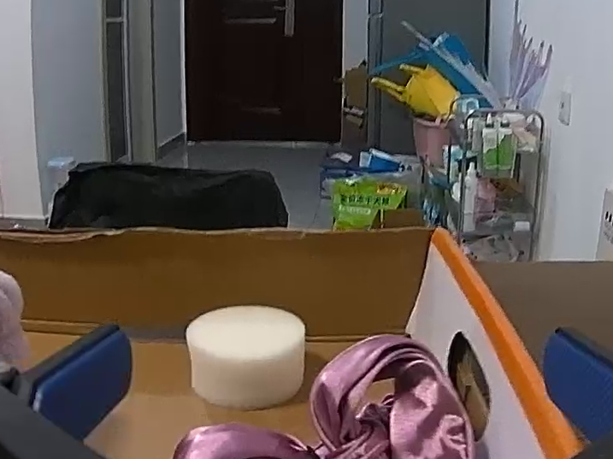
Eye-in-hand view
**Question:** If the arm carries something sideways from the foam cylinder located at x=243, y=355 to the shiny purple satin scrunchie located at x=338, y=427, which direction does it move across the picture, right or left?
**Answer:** Right.

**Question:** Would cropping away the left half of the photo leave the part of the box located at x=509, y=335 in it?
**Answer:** Yes.

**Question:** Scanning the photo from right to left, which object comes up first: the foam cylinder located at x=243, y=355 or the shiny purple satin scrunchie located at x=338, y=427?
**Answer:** The shiny purple satin scrunchie.

